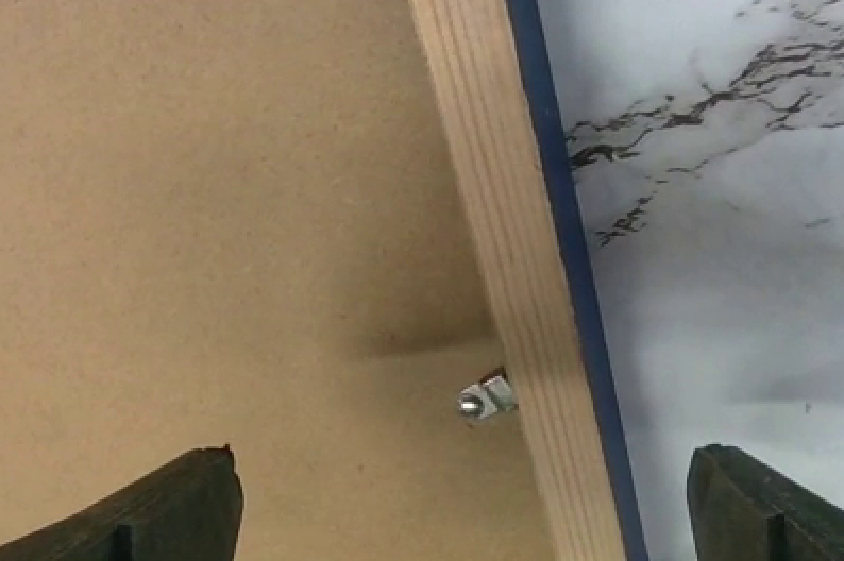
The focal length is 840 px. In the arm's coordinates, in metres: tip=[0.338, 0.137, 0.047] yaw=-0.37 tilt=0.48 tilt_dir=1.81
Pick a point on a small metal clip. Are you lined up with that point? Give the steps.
Small metal clip: pixel (487, 396)
Where the gripper would land: (503, 394)
Error right in the picture ≈ -0.004 m
Error up in the picture ≈ -0.001 m
Picture right, in the arm's axes = (cos(yaw), sin(yaw)) = (cos(-0.37), sin(-0.37)) = (0.932, -0.362)
Picture up, in the arm's axes = (-sin(yaw), cos(yaw)) = (0.362, 0.932)
Move = error right · picture right + error up · picture up = -0.004 · (0.932, -0.362) + (-0.001) · (0.362, 0.932) = (-0.004, 0.001) m
Target = tip + move = (0.338, 0.137) + (-0.004, 0.001) = (0.334, 0.138) m
Distance to move = √((-0.004)² + 0.001²) = 0.004 m
Lined up (within 0.02 m)? 0.004 < 0.02, so yes
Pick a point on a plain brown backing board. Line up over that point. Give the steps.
Plain brown backing board: pixel (139, 215)
Where the gripper would land: (503, 394)
Error right in the picture ≈ -0.083 m
Error up in the picture ≈ 0.031 m
Picture right, in the arm's axes = (cos(yaw), sin(yaw)) = (cos(-0.37), sin(-0.37)) = (0.932, -0.362)
Picture up, in the arm's axes = (-sin(yaw), cos(yaw)) = (0.362, 0.932)
Move = error right · picture right + error up · picture up = -0.083 · (0.932, -0.362) + 0.031 · (0.362, 0.932) = (-0.066, 0.059) m
Target = tip + move = (0.338, 0.137) + (-0.066, 0.059) = (0.272, 0.196) m
Distance to move = √((-0.066)² + 0.059²) = 0.089 m
Lined up before moving (within 0.02 m)? 0.089 ≥ 0.02, so no
